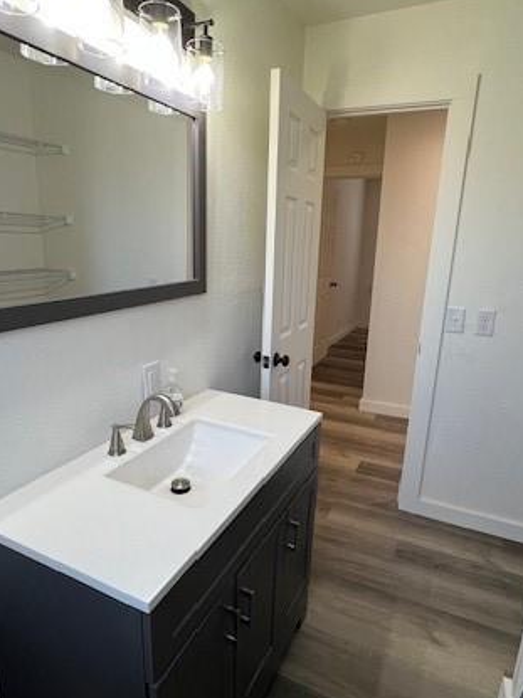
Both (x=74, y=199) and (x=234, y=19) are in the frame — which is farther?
(x=234, y=19)

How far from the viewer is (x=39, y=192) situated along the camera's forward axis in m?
1.05

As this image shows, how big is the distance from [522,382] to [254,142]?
5.50 ft

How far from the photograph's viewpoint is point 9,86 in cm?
95

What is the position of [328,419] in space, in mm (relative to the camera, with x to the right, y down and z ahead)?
(564, 598, 3563)

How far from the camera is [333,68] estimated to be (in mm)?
2184

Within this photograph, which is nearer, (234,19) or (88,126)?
(88,126)

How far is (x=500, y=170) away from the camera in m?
1.94

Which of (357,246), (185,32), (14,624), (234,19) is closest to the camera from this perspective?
(14,624)

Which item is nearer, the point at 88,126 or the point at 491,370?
the point at 88,126

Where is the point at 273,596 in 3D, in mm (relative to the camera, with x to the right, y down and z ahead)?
(36, 752, 1277)

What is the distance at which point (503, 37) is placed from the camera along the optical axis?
1.85 m

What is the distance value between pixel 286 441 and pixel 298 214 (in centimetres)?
116

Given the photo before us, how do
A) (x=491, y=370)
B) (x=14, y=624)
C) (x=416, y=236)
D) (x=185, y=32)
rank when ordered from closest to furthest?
1. (x=14, y=624)
2. (x=185, y=32)
3. (x=491, y=370)
4. (x=416, y=236)

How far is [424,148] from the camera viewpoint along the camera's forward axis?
128 inches

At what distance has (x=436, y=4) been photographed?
6.31 ft

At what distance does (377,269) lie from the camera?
11.7 ft

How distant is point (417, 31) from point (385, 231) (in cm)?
162

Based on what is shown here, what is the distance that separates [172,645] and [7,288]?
81cm

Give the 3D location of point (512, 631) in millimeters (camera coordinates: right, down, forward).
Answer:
(996, 1125, 1664)

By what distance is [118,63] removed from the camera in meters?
1.14

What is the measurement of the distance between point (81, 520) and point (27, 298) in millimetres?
516

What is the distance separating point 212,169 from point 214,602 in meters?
1.40
